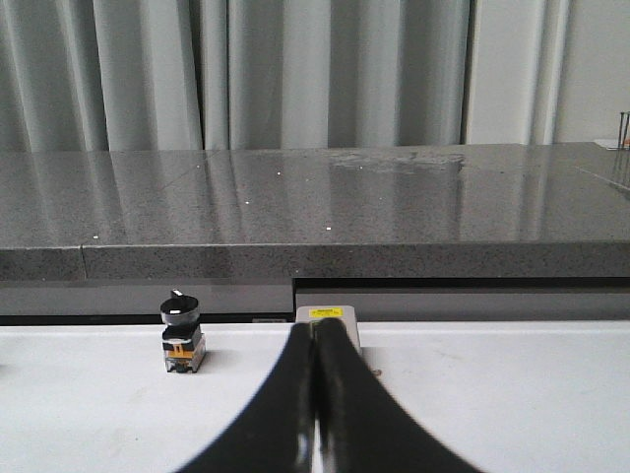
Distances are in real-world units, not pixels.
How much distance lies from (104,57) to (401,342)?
91.4cm

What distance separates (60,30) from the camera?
1069 mm

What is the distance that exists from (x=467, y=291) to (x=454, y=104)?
2.208 feet

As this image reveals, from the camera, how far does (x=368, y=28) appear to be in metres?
1.07

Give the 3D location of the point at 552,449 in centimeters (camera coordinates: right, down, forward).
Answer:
(17.8, 16.6, 36.2)

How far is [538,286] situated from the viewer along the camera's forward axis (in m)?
0.53

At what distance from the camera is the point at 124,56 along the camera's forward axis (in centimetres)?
107.5

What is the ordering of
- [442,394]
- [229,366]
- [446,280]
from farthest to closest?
[446,280], [229,366], [442,394]

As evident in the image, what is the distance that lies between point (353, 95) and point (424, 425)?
869 millimetres

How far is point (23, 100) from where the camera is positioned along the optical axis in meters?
1.10

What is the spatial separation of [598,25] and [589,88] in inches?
4.98

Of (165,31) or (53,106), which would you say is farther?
(53,106)

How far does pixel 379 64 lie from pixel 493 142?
31.4 centimetres

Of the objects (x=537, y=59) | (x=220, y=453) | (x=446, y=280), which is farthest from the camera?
(x=537, y=59)

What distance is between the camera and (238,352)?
19.51 inches

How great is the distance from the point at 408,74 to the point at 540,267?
68.2cm

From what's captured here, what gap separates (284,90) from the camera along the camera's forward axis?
112.2 centimetres

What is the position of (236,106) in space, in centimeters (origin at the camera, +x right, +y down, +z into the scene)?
(-16.8, -26.3, 108.4)

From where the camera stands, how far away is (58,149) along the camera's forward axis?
116.3 cm

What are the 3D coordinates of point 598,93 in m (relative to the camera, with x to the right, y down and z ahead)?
(0.618, -0.285, 1.057)

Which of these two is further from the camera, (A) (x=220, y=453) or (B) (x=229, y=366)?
(B) (x=229, y=366)

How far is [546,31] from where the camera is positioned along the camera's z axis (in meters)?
1.01

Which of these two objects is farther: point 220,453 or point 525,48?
point 525,48
